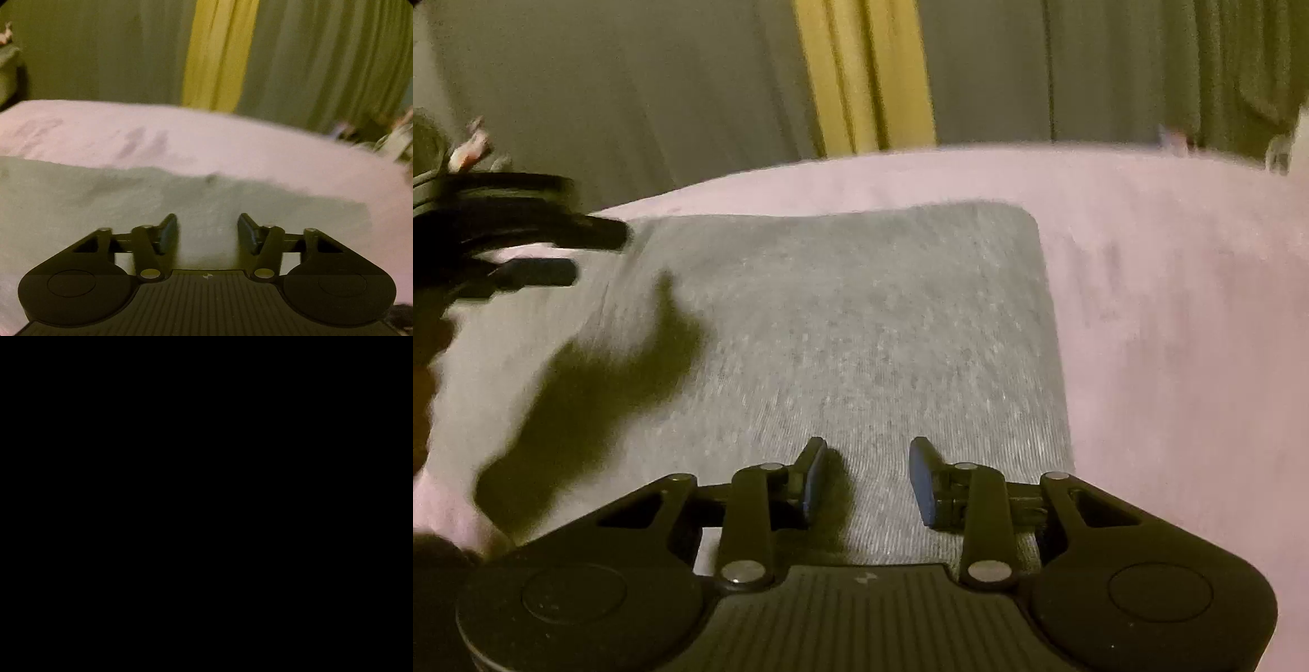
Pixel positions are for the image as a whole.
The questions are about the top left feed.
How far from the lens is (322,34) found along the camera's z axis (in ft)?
2.497

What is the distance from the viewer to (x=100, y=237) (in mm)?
83

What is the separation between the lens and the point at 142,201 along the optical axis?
0.676 ft

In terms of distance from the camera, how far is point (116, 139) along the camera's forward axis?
321mm

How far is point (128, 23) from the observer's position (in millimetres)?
788

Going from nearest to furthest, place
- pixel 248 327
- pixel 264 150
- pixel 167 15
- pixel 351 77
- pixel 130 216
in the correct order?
pixel 248 327
pixel 130 216
pixel 264 150
pixel 167 15
pixel 351 77

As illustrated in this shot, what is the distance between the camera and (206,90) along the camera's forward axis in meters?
1.068

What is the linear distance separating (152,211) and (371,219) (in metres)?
0.331

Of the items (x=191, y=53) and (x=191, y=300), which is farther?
(x=191, y=53)

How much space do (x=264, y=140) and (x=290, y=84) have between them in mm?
837

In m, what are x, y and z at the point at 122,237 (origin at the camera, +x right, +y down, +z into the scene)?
(-0.042, 0.033, 0.088)

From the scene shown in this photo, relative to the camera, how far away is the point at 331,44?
0.794 meters

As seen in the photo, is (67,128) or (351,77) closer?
(67,128)

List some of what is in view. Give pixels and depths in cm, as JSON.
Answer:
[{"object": "yellow curtain strip", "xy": [219, 57], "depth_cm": 93.8}]

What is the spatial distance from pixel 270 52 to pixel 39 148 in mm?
1101

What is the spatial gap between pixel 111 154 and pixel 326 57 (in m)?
1.222

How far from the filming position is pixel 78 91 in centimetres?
104.0

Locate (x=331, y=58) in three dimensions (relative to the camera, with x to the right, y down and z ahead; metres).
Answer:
(0.748, -0.683, 0.852)
